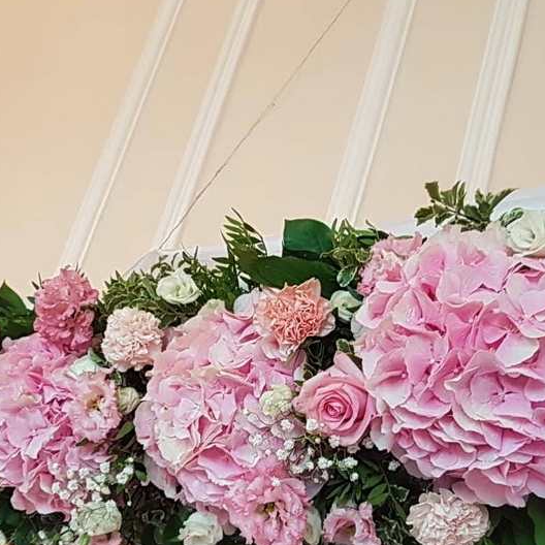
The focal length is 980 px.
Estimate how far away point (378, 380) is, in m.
0.696
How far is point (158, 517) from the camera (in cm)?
83.8
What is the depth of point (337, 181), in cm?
113.0
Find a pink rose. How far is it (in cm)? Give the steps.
Location: (338, 403)
Edge pixels: (334, 353), (342, 446)
Span in pixels = √((342 - 334)² + (446 - 353)²) = 93 px
Physical span ≈ 6.8 cm
Distance = focal length · physical span / span in pixels = 980 · 6.8 / 93 = 71.7 cm
